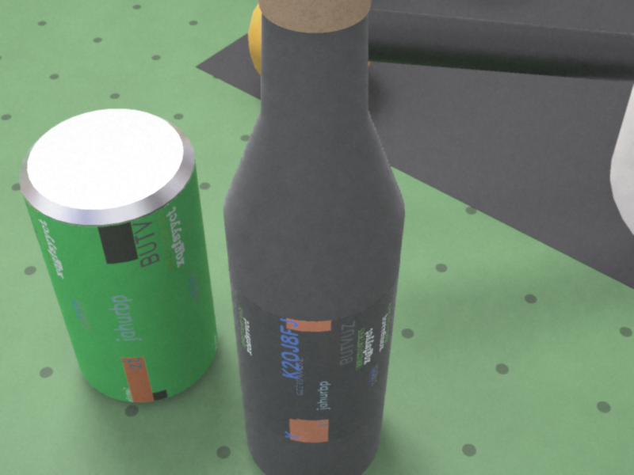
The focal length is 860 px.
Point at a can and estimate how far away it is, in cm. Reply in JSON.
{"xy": [125, 250], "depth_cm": 31.8}
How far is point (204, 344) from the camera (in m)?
0.39
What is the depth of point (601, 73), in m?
0.39
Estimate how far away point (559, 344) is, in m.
0.42
